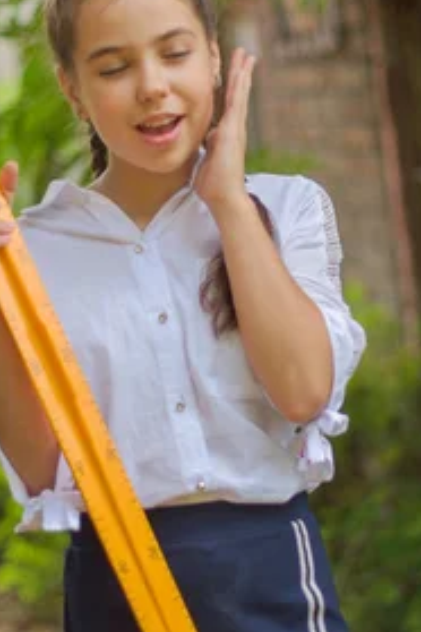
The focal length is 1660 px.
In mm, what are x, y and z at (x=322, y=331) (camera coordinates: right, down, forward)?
(137, 19, 2032)

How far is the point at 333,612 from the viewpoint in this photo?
2185 millimetres

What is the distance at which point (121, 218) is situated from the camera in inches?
85.3

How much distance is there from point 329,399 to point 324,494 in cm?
365

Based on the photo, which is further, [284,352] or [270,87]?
[270,87]

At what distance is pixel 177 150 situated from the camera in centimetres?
210

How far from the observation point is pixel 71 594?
2.20 metres

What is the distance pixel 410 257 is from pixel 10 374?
3.80 meters

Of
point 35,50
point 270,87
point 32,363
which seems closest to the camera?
point 32,363

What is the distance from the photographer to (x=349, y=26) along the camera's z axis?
5864mm

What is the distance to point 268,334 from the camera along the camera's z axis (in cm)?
200

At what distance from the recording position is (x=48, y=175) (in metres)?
5.27

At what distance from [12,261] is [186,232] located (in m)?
0.29

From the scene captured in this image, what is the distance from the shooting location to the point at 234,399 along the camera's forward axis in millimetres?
2108

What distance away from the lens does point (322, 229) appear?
7.14 feet

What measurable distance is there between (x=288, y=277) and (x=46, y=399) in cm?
33

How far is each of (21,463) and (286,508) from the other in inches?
13.6

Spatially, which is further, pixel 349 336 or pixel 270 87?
pixel 270 87

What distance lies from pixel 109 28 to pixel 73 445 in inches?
20.9

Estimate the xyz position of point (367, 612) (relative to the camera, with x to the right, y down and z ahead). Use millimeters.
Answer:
(449, 847, 4743)

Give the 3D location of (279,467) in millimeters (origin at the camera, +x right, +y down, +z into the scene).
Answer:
(88, 194, 2125)

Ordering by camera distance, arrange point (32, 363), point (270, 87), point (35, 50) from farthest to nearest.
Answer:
1. point (270, 87)
2. point (35, 50)
3. point (32, 363)

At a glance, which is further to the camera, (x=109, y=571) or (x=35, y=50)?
(x=35, y=50)
